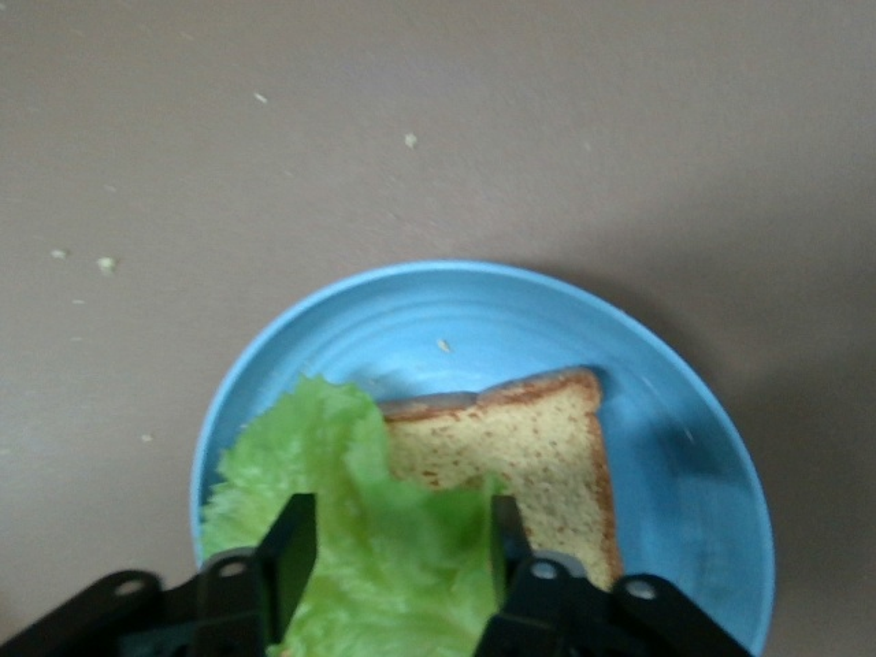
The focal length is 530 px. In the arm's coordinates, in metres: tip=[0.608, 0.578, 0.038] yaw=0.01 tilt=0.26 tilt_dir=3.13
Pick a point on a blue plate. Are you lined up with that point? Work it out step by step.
Blue plate: pixel (412, 329)
Going straight down, the gripper lands at: (406, 523)
Gap right in the picture ≈ -0.007 m
Gap up in the picture ≈ 0.056 m
Picture right, in the arm's axes = (cos(yaw), sin(yaw)) = (cos(0.01), sin(0.01)) = (1.000, 0.010)
Picture up, in the arm's axes = (-sin(yaw), cos(yaw)) = (-0.010, 1.000)
Move = gap right * picture right + gap up * picture up = -0.007 * (1.000, 0.010) + 0.056 * (-0.010, 1.000) = (-0.008, 0.056) m
New position = tip + move = (0.608, 0.578) + (-0.008, 0.056) = (0.600, 0.634) m
Length of the move = sqrt((-0.008)^2 + 0.056^2) = 0.057 m
Lined up (within 0.02 m)? 0.057 >= 0.02, so no
